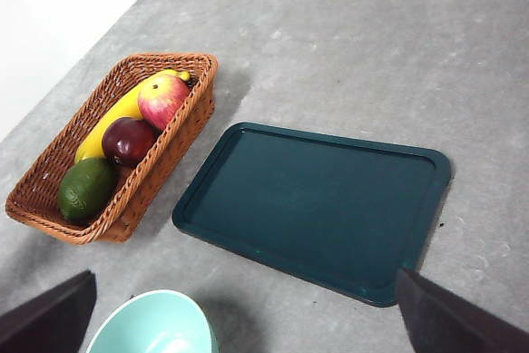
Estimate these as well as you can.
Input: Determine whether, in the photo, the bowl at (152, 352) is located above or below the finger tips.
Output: The bowl at (152, 352) appears below the finger tips in the photo.
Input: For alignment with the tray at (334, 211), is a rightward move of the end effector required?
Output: yes
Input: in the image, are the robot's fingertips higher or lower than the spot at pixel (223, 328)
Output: In the image, the robot's fingertips appear higher than the spot at pixel (223, 328).
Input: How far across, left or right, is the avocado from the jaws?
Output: My estimate is 18.8 cm left.
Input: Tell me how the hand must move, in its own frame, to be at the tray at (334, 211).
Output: The hand-frame displacement from the fingertips to the tray at (334, 211) is 8.6 cm right, 9.9 cm down and 26.0 cm forward.
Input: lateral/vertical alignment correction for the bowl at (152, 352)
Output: Needs 8.7 cm left and 21.4 cm down to point at the bowl at (152, 352).
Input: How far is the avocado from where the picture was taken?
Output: 49.0 cm.
